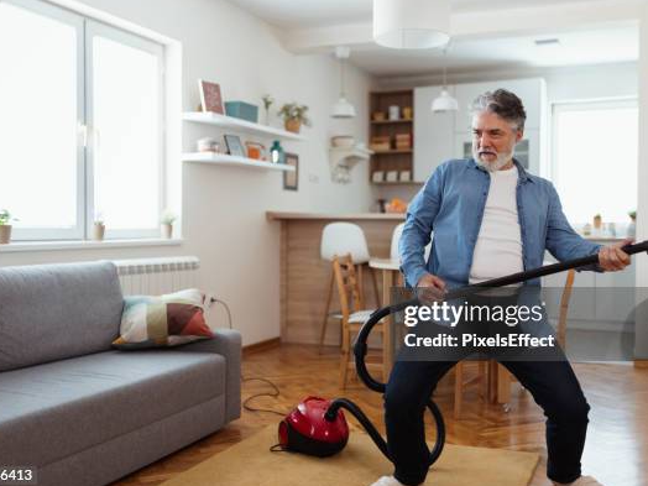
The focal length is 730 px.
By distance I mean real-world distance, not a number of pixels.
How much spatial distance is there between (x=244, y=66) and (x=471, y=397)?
306 centimetres

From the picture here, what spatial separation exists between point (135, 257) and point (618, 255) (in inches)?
122

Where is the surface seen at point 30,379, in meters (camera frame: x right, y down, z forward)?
(-1.12, 0.52, 2.79)

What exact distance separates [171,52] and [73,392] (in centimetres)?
298

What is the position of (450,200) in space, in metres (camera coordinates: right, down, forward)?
(0.42, -0.14, 2.44)

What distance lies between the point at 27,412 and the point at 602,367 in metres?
4.18

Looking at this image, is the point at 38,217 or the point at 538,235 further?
the point at 38,217

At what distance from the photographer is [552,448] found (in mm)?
2414

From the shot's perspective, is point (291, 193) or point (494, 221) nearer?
point (494, 221)

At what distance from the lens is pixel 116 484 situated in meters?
2.84

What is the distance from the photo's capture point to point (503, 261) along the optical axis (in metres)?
2.38

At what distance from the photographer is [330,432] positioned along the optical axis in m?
3.11

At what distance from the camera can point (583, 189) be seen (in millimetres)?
7995

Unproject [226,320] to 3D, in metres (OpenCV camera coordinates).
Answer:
(-0.73, 0.58, 5.50)

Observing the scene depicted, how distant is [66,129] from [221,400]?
1.85 meters

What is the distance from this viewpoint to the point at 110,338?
344 centimetres

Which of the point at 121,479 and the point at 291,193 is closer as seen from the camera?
the point at 121,479

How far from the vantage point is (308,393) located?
4.34 m

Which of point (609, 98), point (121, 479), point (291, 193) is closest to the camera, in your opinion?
point (121, 479)

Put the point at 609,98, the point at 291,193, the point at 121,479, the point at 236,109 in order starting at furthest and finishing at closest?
the point at 609,98 > the point at 291,193 > the point at 236,109 > the point at 121,479

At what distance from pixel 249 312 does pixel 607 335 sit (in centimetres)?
322

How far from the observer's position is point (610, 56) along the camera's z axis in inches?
294

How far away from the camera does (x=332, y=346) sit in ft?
19.8
